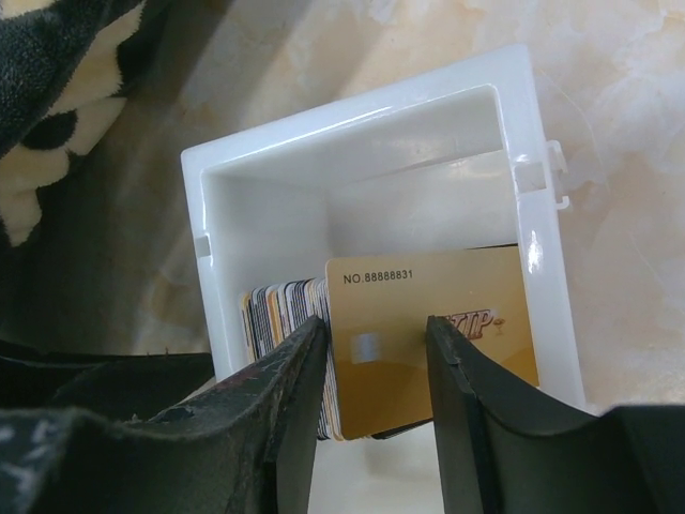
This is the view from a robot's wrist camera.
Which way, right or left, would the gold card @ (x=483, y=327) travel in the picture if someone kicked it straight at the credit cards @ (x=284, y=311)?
Left.

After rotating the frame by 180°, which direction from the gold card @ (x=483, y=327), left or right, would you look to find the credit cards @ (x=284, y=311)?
Right.

